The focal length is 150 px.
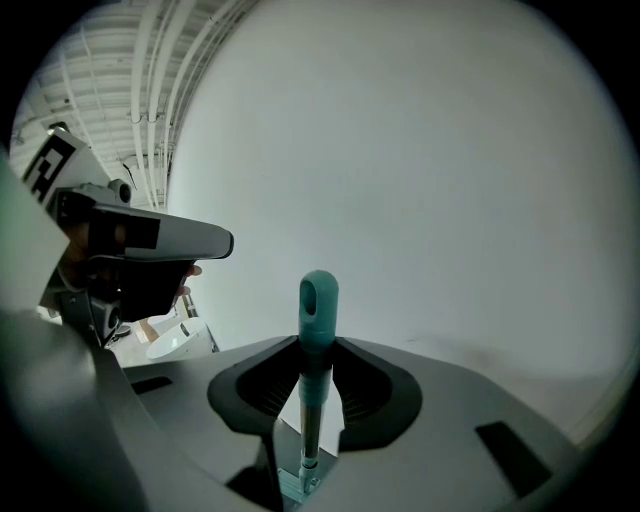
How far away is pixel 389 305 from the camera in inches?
6.61

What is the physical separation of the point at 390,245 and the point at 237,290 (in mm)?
440

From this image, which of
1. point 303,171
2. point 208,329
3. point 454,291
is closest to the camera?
point 454,291

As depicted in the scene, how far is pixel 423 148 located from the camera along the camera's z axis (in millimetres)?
112

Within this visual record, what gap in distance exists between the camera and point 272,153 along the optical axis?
228 millimetres

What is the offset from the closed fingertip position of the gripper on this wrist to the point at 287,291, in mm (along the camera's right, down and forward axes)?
(-52, 9, 168)

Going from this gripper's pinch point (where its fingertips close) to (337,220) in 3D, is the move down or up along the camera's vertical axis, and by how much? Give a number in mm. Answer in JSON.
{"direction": "up", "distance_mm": 100}

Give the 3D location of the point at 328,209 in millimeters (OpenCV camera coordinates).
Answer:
(12, -63, 190)

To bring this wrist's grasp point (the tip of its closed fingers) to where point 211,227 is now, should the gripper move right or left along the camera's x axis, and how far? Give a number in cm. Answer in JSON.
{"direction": "left", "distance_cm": 7.2}

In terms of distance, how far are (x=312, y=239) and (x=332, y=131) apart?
0.149 metres

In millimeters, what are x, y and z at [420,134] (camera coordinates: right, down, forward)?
(101, -123, 109)

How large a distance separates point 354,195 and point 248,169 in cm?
25.0

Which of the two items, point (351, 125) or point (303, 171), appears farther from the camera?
point (303, 171)

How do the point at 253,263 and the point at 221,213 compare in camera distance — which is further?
the point at 221,213

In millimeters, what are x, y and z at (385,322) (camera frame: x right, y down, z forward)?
(84, 82, 175)

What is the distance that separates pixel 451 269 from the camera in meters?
0.122

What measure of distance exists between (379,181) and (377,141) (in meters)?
0.047

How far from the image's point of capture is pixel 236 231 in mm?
352

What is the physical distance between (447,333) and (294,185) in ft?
0.923

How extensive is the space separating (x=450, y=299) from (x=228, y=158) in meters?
0.531

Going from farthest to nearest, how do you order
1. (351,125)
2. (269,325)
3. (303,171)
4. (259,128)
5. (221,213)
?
1. (221,213)
2. (269,325)
3. (259,128)
4. (303,171)
5. (351,125)

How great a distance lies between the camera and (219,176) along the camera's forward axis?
374 millimetres

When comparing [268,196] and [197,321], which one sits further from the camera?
[197,321]

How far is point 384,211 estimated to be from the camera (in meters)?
0.151

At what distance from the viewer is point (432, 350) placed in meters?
0.143

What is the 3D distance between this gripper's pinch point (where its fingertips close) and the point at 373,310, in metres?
0.108

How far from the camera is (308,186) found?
0.656 ft
